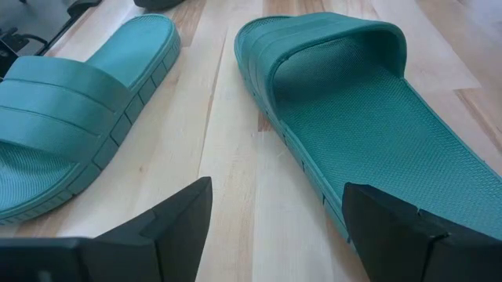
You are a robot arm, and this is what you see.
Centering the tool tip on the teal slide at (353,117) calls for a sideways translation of 5.7 cm right.
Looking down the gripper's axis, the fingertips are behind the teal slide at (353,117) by 6.9 cm.
